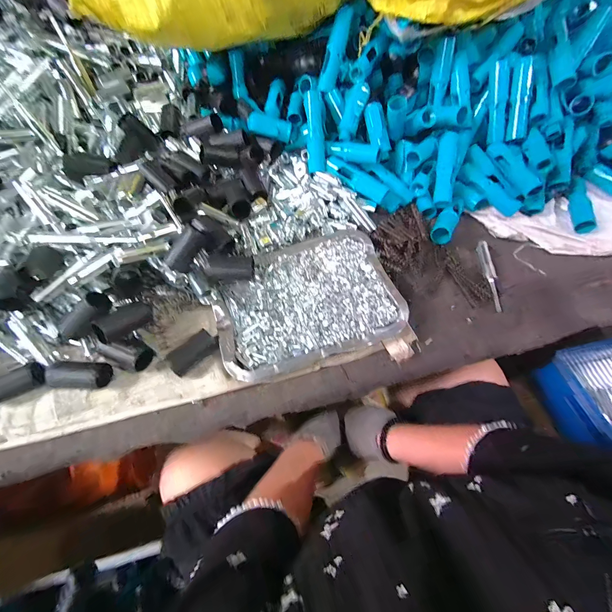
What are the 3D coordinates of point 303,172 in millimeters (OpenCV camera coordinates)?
(-5, -243, 535)

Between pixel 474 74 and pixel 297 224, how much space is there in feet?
1.350

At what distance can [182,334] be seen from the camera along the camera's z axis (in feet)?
1.353

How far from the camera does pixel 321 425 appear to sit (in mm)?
508

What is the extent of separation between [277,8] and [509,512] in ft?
2.260

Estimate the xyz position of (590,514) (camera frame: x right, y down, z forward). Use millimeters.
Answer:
(187, 137, 194)

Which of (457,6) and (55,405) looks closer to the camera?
(55,405)

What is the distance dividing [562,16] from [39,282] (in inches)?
36.97

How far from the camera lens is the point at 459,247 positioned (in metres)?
0.496

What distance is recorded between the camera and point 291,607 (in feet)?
0.700

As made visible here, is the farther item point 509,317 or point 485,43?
point 485,43

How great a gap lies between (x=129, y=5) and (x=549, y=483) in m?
0.781

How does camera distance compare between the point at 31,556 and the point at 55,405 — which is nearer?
the point at 55,405

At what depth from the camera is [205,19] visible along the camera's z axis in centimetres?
46.5

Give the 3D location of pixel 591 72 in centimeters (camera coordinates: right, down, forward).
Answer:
(47.3, -38.7, 48.9)

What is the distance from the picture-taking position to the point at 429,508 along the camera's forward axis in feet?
0.839

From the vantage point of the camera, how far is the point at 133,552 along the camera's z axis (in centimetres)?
48.2

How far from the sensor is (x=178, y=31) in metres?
0.473

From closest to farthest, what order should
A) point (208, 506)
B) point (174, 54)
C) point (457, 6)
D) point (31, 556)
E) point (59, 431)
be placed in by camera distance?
point (59, 431)
point (208, 506)
point (457, 6)
point (174, 54)
point (31, 556)

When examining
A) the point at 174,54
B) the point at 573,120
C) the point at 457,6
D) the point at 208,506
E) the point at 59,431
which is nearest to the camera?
the point at 59,431

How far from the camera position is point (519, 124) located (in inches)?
20.27

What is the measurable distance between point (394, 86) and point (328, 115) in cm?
15.3

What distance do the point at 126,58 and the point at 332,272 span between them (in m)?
0.634
